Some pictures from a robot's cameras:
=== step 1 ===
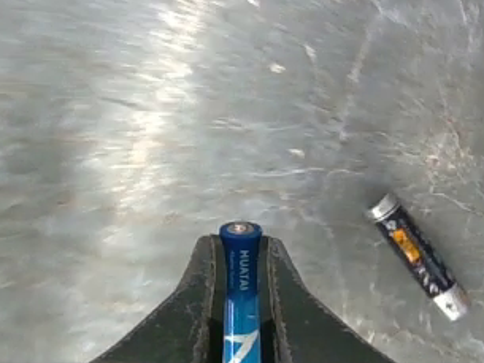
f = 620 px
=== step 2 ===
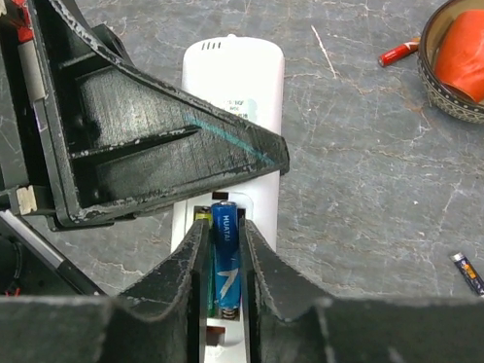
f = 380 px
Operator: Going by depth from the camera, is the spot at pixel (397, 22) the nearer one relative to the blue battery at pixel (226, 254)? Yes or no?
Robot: no
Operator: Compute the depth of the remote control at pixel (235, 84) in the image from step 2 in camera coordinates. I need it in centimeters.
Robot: 15.5
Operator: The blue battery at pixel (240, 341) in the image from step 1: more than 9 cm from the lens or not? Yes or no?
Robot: yes
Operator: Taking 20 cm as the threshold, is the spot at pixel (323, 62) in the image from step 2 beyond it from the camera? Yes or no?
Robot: yes
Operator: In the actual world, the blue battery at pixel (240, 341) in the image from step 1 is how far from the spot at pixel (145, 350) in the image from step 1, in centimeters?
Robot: 7.1
